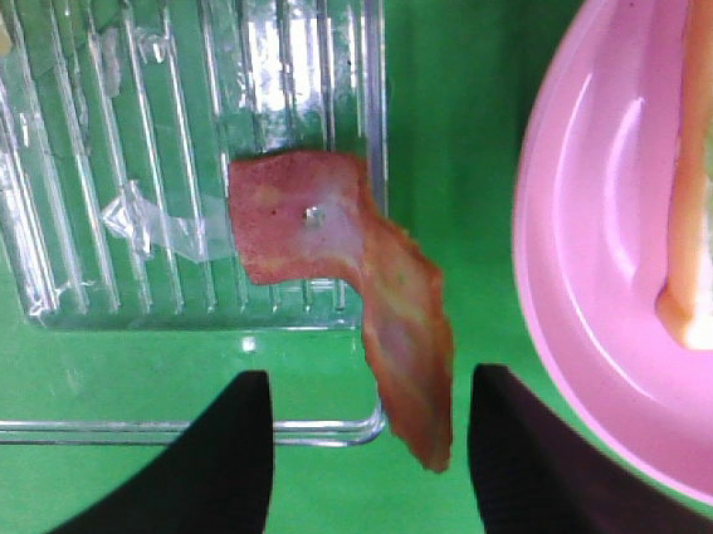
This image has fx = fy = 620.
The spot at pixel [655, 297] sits 19.6 centimeters from the camera.
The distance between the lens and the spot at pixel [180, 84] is 18.3 centimeters.
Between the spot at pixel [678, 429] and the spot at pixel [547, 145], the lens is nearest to the spot at pixel [547, 145].
